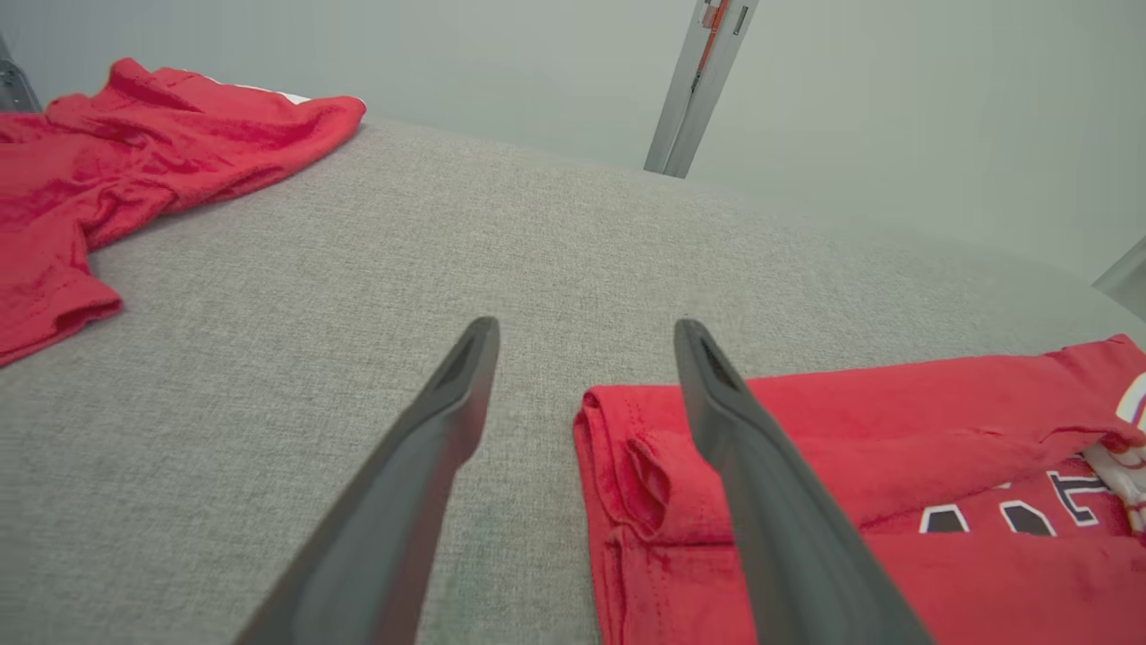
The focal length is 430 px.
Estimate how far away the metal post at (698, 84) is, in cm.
63.3
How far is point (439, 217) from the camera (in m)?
0.265
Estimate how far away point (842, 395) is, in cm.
21.2
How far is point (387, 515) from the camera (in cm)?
6.0
